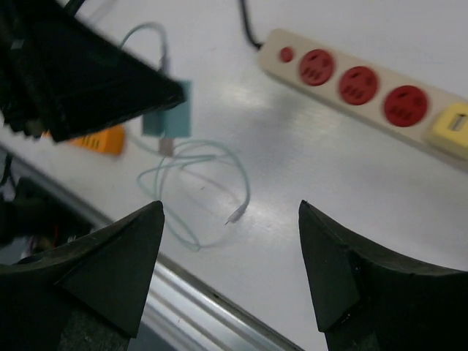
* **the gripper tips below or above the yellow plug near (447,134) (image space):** Below.
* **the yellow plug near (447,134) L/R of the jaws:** Right.
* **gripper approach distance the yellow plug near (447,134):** 6.8 centimetres.
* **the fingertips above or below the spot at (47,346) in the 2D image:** Above.
